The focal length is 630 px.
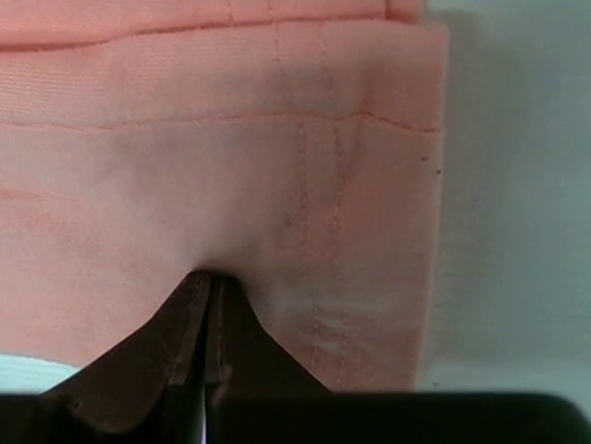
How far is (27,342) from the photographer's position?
0.547 feet

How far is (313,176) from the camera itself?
12.0 cm

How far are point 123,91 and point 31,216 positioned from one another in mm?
43

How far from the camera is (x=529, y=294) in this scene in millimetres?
138

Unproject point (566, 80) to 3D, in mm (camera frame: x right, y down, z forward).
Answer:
(43, -22, 103)

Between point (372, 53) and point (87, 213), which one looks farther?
point (87, 213)

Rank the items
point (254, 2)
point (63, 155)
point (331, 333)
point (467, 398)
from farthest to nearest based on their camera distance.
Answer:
point (331, 333)
point (63, 155)
point (254, 2)
point (467, 398)

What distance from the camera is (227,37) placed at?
10.7cm

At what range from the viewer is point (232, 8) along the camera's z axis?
105 millimetres

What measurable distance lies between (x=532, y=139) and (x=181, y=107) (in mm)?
62

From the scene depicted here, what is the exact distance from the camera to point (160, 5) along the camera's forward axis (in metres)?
0.11

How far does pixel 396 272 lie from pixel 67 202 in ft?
0.24

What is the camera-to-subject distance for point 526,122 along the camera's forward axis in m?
0.11

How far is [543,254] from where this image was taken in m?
0.13

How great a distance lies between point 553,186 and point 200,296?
0.227ft

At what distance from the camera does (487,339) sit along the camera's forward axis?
150mm

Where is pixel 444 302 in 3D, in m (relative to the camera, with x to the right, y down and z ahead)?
(0.033, 0.018, 0.143)

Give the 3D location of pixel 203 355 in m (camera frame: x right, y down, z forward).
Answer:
(-0.015, 0.021, 0.097)

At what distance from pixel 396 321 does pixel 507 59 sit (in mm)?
64

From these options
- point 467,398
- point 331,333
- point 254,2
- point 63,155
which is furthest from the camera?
point 331,333

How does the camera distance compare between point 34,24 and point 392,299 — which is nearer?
point 34,24

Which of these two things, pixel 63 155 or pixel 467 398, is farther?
pixel 63 155

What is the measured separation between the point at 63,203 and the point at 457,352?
99 mm
